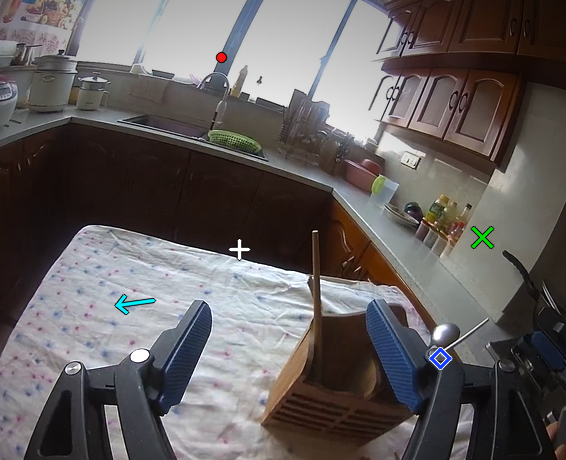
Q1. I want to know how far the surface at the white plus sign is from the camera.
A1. about 128.3 centimeters

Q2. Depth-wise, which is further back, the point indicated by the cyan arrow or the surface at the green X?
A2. the surface at the green X

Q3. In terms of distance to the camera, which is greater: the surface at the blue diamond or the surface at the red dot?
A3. the surface at the red dot

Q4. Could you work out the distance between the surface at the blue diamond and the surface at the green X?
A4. about 105.6 centimeters

